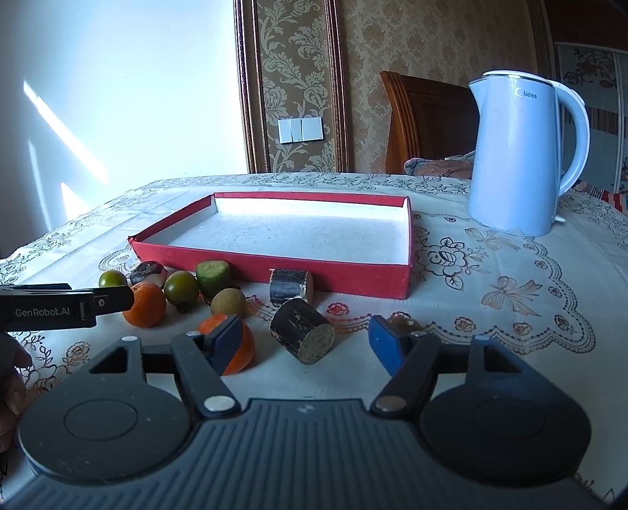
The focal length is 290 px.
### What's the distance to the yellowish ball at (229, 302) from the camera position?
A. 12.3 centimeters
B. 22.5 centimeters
B. 22.5 centimeters

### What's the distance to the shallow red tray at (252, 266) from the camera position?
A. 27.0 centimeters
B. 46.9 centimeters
A. 27.0 centimeters

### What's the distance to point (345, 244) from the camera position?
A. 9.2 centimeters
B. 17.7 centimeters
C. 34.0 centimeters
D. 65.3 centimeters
C. 34.0 centimeters

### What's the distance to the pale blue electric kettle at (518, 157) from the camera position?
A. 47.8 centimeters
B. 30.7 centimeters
B. 30.7 centimeters

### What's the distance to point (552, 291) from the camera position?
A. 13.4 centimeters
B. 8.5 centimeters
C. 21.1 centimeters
C. 21.1 centimeters

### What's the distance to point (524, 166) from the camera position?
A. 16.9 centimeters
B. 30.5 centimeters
B. 30.5 centimeters

